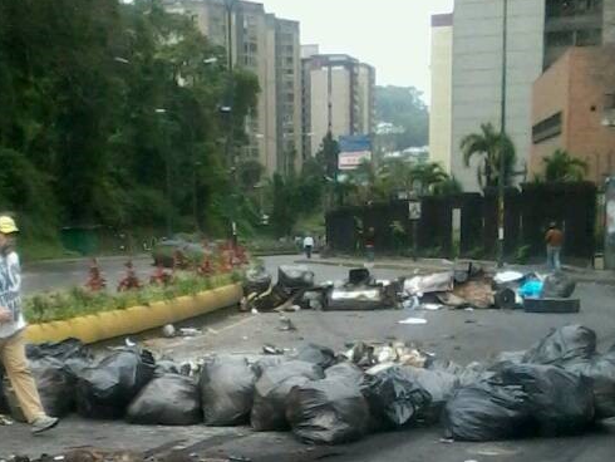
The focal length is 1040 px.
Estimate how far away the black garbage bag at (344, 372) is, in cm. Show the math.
Endpoints: (324, 371), (364, 378)
Actual span: about 33.3 cm
Apparent span = sqrt((364 - 324)^2 + (378 - 371)^2) = 41 px
Depth = focal length * actual span / apparent span = 1040 * 33.3 / 41 = 844.7 cm
